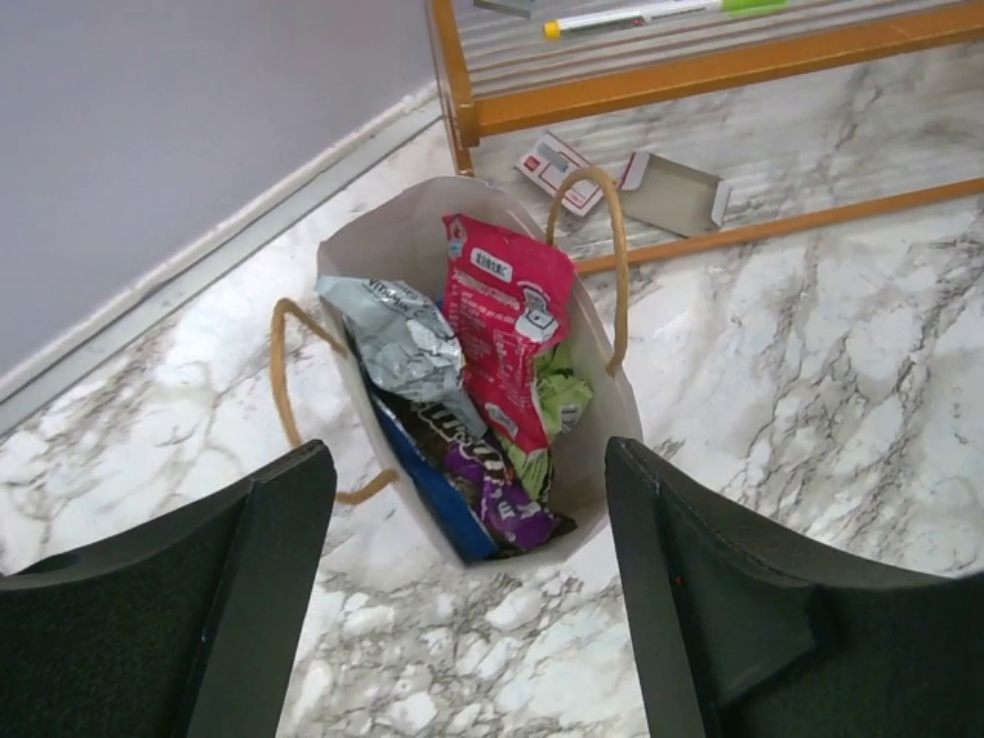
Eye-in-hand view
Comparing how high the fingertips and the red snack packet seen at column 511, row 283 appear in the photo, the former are lower.
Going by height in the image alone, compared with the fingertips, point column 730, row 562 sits lower.
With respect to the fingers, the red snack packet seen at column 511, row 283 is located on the right.
